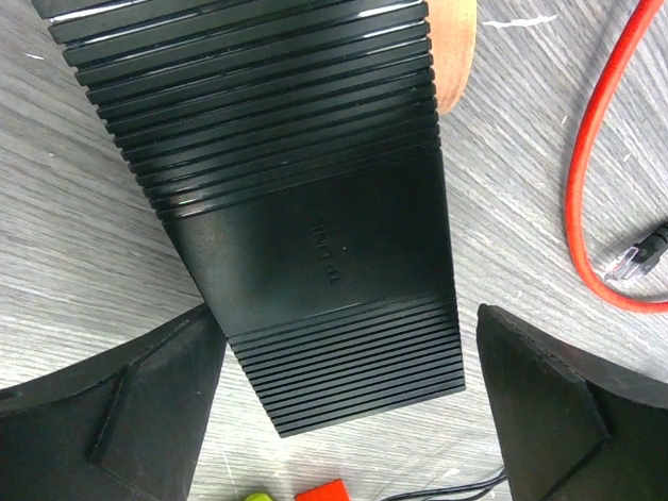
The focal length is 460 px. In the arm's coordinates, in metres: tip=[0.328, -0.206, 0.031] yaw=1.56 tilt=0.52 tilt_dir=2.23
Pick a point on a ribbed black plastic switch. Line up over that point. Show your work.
Ribbed black plastic switch: pixel (262, 96)
Spot straight below the gripper: (349, 313)
Offset right in the image ≈ -0.025 m
Offset up in the image ≈ 0.075 m
Image right, in the arm's axes = (cos(yaw), sin(yaw)) = (cos(1.56), sin(1.56)) = (0.011, 1.000)
Image up, in the arm's axes = (-sin(yaw), cos(yaw)) = (-1.000, 0.011)
Move = offset right * image right + offset up * image up = -0.025 * (0.011, 1.000) + 0.075 * (-1.000, 0.011) = (-0.075, -0.024) m
Goal = tip + move = (0.328, -0.206) + (-0.075, -0.024) = (0.253, -0.230) m
Distance to move = sqrt((-0.075)^2 + (-0.024)^2) = 0.079 m
Lined up before moving (within 0.02 m)? 0.079 >= 0.02, so no
